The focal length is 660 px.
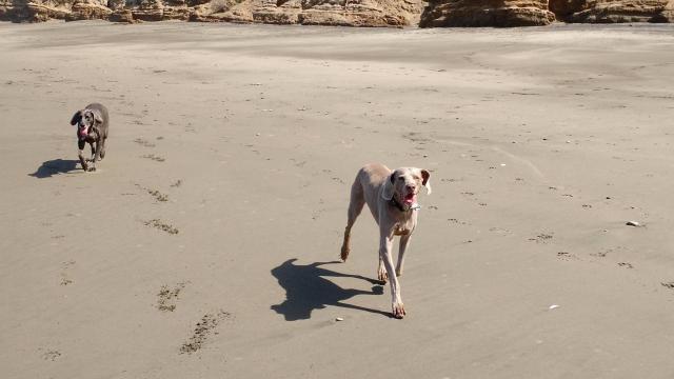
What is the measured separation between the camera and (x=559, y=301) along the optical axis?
5402 millimetres

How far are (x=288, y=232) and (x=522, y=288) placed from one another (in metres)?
2.68

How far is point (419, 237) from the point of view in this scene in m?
6.98

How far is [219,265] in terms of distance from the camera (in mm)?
6316

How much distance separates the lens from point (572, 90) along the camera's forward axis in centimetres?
1636

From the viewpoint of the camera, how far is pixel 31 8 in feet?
184

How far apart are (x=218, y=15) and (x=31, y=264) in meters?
39.7

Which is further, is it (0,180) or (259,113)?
(259,113)

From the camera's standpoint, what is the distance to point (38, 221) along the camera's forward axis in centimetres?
749

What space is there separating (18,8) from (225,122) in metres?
54.9

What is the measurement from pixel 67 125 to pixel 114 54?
15.3 metres

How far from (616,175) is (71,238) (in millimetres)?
6944

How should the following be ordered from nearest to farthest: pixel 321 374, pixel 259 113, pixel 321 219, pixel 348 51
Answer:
pixel 321 374
pixel 321 219
pixel 259 113
pixel 348 51

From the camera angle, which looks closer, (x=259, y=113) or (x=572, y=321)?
(x=572, y=321)

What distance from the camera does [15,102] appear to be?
14695 mm

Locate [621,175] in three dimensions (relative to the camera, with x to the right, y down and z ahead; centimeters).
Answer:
(387, -19, 892)

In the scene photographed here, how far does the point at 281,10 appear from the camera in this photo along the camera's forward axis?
41.7 m

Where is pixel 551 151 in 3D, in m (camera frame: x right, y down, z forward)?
(3.39, -0.61, 10.41)

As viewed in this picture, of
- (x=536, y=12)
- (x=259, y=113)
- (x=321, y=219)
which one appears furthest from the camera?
(x=536, y=12)

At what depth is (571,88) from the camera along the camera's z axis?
1652cm

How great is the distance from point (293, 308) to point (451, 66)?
16.8 m

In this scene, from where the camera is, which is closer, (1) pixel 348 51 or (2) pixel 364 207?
(2) pixel 364 207

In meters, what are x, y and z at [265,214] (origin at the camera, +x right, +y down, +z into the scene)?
(-0.84, 0.29, 7.75)
